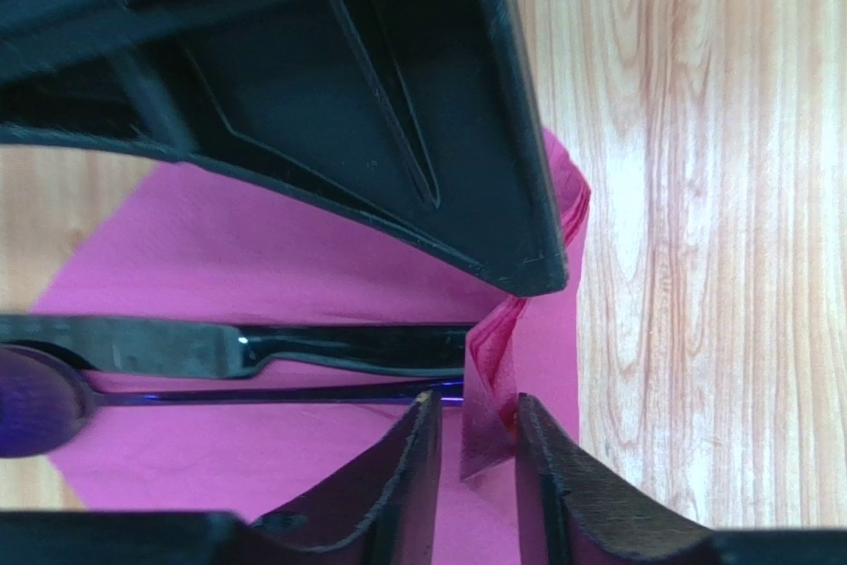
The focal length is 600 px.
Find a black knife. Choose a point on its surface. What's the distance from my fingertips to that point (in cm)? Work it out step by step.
Where the fingertips would meet: pixel (477, 412), depth: about 14.9 cm
Black knife: pixel (131, 345), depth: about 20.1 cm
Ahead = object depth - fingertip depth = 20.1 - 14.9 = 5.2 cm
Right of the fingertips: about -11.8 cm
Down from the fingertips: about -1.6 cm
Distance = sqrt(ahead^2 + right^2 + down^2) = sqrt(5.2^2 + (-11.8)^2 + (-1.6)^2) = 13.0 cm
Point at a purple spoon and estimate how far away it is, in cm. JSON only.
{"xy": [14, 402], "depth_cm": 18.7}
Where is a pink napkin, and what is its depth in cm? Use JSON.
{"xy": [213, 251], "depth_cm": 19.8}
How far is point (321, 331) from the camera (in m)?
0.20
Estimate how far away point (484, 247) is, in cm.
12.9
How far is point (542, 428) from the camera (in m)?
0.12
